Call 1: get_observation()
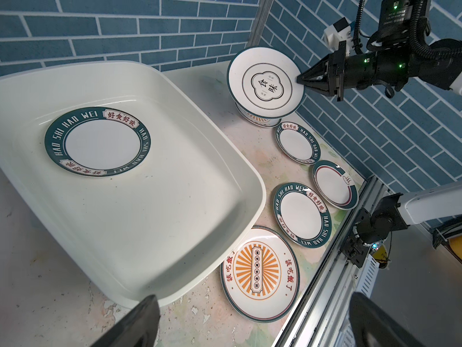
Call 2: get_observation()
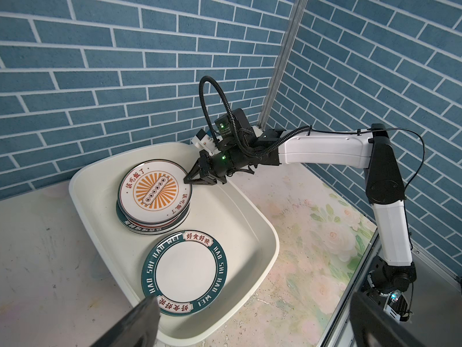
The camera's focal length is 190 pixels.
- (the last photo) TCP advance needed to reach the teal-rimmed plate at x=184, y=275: 251 millimetres
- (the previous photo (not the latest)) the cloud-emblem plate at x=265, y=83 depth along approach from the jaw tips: 429 millimetres
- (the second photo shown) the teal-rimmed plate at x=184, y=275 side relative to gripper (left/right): left
